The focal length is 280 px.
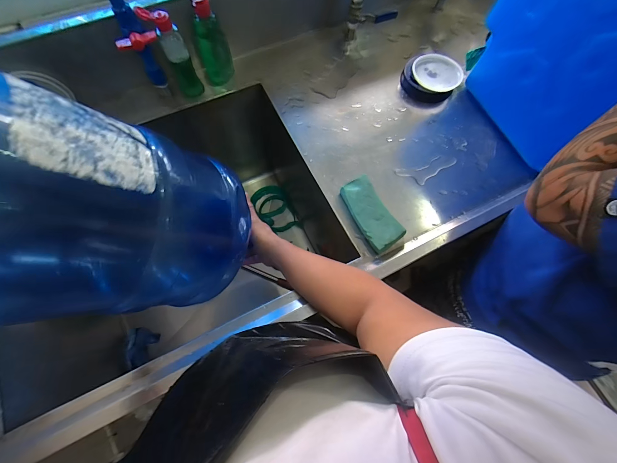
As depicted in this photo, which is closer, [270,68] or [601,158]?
[601,158]

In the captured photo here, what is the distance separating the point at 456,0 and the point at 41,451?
4.529ft

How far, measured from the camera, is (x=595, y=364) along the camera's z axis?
38.3 cm

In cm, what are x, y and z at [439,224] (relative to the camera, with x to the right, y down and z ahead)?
(24.9, -1.4, 52.9)

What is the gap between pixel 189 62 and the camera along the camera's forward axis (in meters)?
0.55

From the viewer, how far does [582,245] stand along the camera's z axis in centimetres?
29.9

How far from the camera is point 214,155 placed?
37.80 inches

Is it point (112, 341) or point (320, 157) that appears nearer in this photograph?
point (320, 157)

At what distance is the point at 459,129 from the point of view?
60.9cm

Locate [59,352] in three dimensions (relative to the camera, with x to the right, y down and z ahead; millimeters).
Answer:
(-504, 245, 561)

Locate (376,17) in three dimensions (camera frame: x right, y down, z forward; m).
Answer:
(0.149, -0.471, 0.612)

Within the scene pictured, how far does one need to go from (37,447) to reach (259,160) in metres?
0.84

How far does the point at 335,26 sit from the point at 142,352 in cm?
98.4

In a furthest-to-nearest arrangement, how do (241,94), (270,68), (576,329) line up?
(241,94) → (270,68) → (576,329)

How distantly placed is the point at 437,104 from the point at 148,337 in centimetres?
96.6

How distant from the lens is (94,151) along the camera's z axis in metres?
0.26

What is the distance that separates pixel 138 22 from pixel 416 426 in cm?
65.3

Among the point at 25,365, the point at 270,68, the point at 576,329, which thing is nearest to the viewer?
the point at 576,329

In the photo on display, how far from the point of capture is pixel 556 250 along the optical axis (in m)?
0.39

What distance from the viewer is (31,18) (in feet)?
1.66

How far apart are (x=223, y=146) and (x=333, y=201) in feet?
1.95

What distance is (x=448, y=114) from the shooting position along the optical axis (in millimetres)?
623

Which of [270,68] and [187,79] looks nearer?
[187,79]
